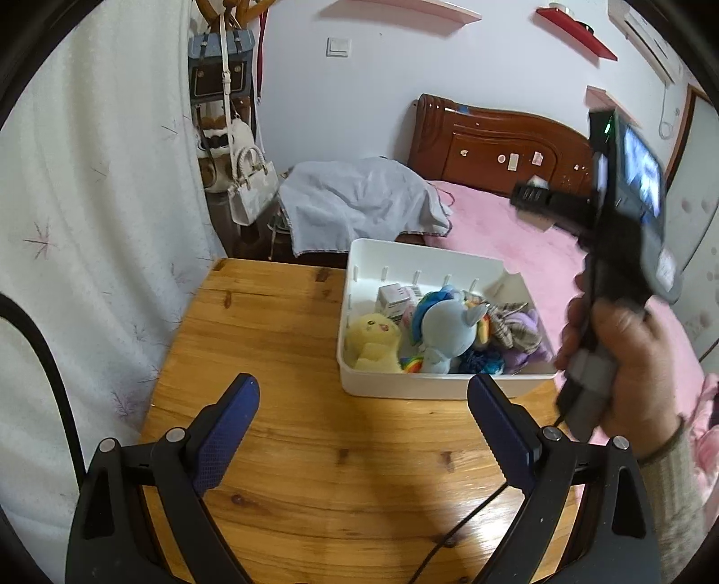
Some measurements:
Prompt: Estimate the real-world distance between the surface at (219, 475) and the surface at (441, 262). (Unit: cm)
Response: 46.5 cm.

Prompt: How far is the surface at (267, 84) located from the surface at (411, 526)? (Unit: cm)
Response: 134.8 cm.

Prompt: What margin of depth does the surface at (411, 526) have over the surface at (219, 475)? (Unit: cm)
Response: 17.2 cm.

